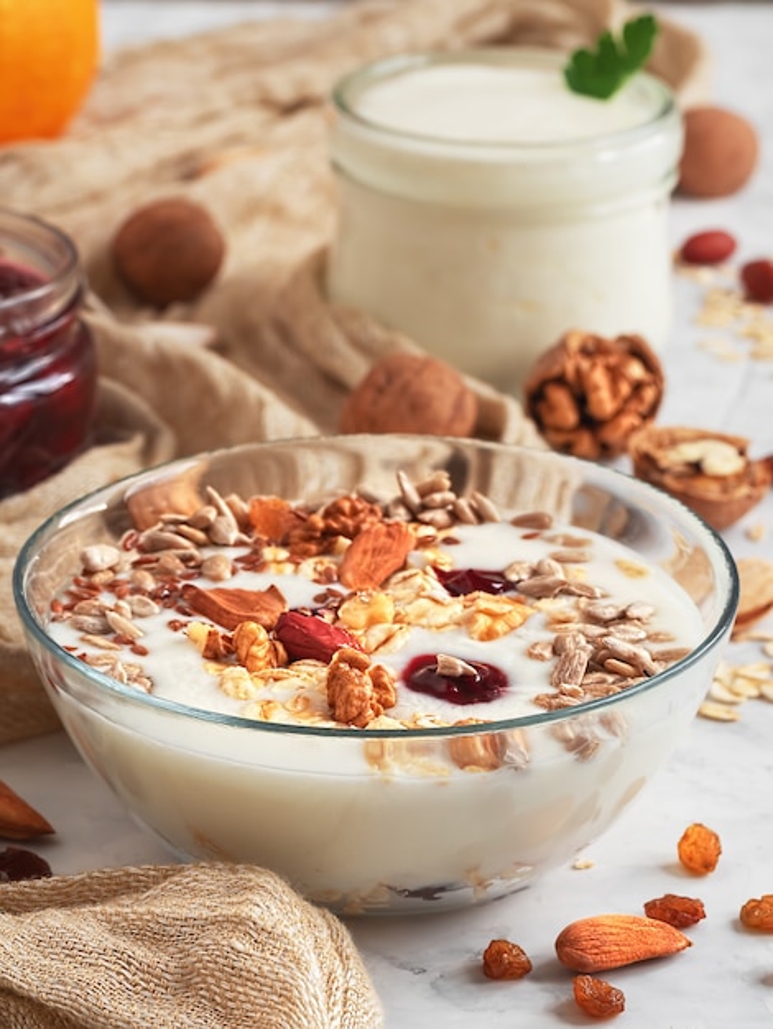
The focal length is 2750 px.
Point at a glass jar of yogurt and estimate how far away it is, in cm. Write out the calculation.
Position in the image: (502, 206)
Edge pixels: (334, 166), (666, 242)
Size in pixels = √((666 - 334)² + (242 - 166)²) = 341 px
True size ≈ 8.8 cm
Depth = focal length · true size / size in pixels = 2750 · 8.8 / 341 = 71.0 cm
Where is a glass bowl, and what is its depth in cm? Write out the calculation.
Position in the image: (384, 776)
Edge pixels: (58, 707), (709, 678)
Size in pixels = √((709 - 58)² + (707 - 678)²) = 652 px
True size ≈ 11.8 cm
Depth = focal length · true size / size in pixels = 2750 · 11.8 / 652 = 49.8 cm
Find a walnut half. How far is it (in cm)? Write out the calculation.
Position in the image: (594, 393)
Edge pixels: (533, 419), (660, 364)
Size in pixels = √((660 - 533)² + (419 - 364)²) = 138 px
True size ≈ 3.5 cm
Depth = focal length · true size / size in pixels = 2750 · 3.5 / 138 = 69.7 cm
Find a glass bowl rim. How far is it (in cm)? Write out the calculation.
Position in the image: (303, 730)
Edge pixels: (17, 597), (732, 617)
Size in pixels = √((732 - 17)² + (617 - 597)²) = 715 px
True size ≈ 13.4 cm
Depth = focal length · true size / size in pixels = 2750 · 13.4 / 715 = 51.5 cm
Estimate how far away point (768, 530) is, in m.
0.663
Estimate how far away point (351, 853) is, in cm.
49.3
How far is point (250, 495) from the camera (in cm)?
59.1
